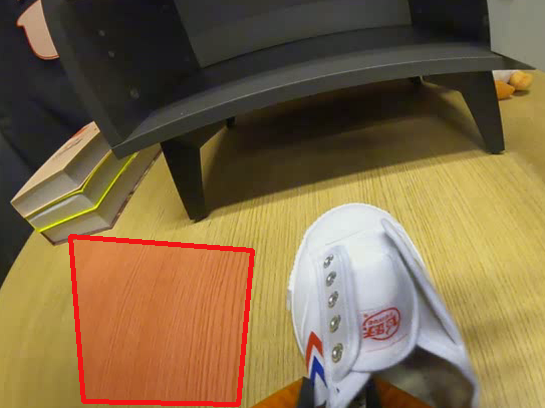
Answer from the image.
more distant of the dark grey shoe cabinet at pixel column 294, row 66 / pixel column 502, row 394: dark grey shoe cabinet at pixel column 294, row 66
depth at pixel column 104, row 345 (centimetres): 23.5
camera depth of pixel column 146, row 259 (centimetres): 30.4
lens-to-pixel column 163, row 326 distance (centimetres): 22.7
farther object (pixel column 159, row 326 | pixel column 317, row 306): pixel column 159, row 326
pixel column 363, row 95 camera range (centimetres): 43.0
